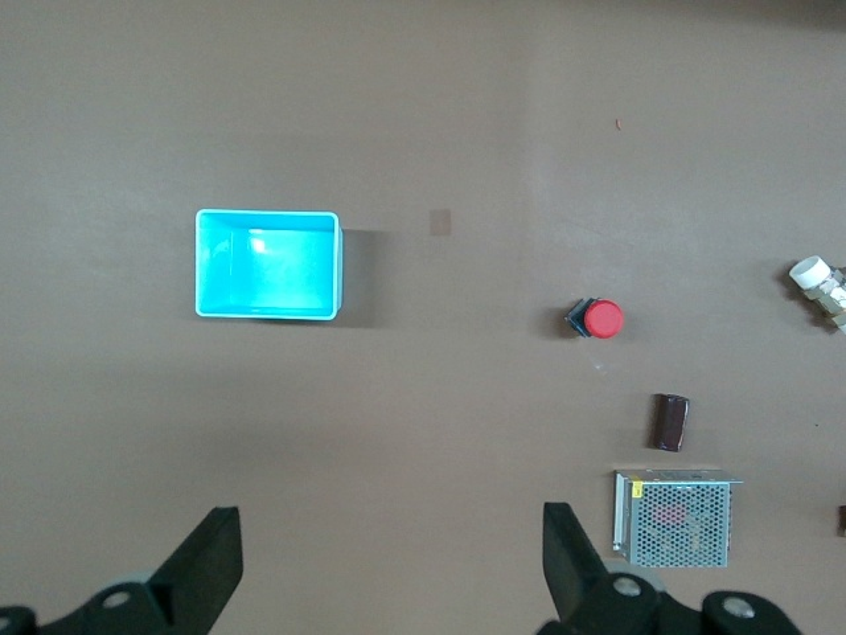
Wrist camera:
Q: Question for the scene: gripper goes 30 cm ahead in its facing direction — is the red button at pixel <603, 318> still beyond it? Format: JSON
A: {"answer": true}
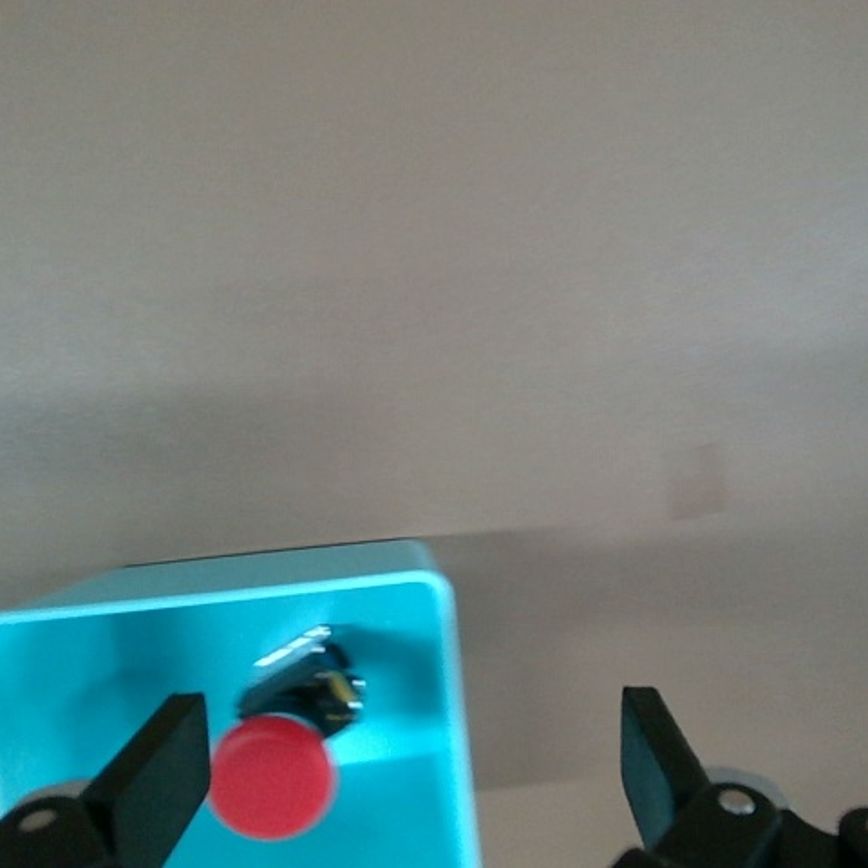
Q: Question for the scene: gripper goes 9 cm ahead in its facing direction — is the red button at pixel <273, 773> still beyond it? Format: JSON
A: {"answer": false}
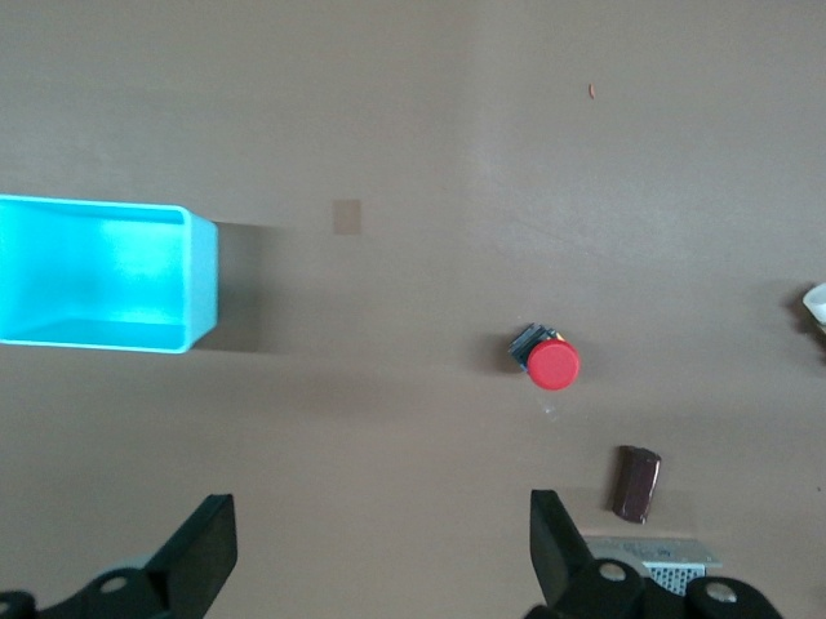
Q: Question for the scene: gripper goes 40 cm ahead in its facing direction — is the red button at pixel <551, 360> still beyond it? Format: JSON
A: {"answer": false}
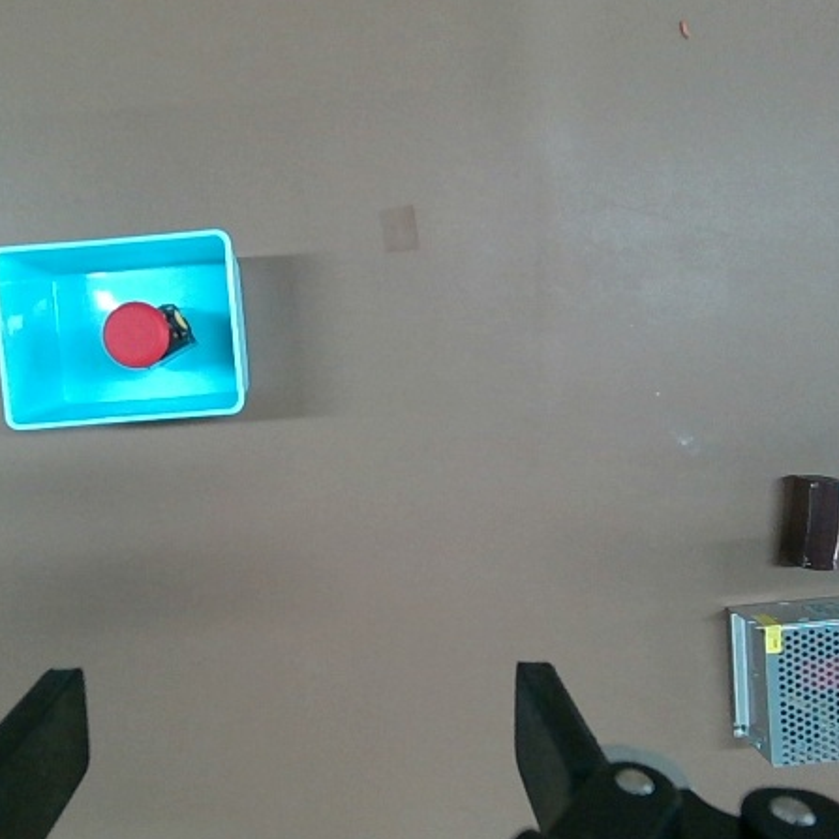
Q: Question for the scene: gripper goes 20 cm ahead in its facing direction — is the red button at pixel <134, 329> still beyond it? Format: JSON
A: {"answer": true}
